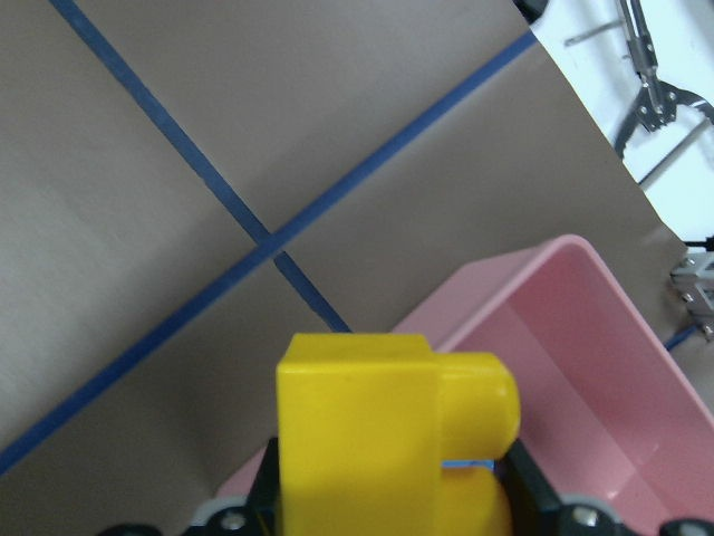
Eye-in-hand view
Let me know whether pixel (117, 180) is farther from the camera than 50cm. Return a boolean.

false

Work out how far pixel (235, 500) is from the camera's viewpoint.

11.6cm

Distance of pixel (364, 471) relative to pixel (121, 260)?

21.7cm

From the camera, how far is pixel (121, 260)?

29.4cm

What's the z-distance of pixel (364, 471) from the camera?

13.6cm

